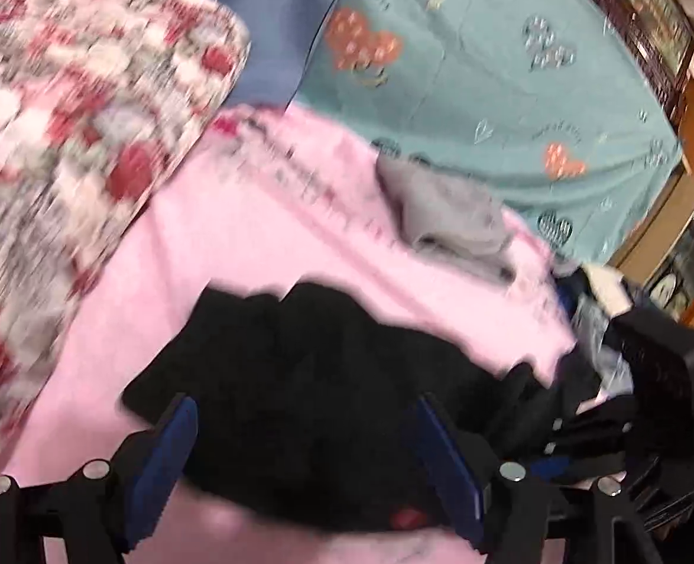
the spot at pixel (365, 237) observed depth (cm) = 49.0
estimated depth of the spot at pixel (83, 186) (cm) = 18.2
far object the spot at pixel (562, 63) vs the spot at pixel (206, 329) = spot at pixel (562, 63)
greater camera distance (the spot at pixel (497, 495), the spot at pixel (571, 300)) = spot at pixel (571, 300)
depth at the spot at pixel (28, 462) (cm) = 11.9
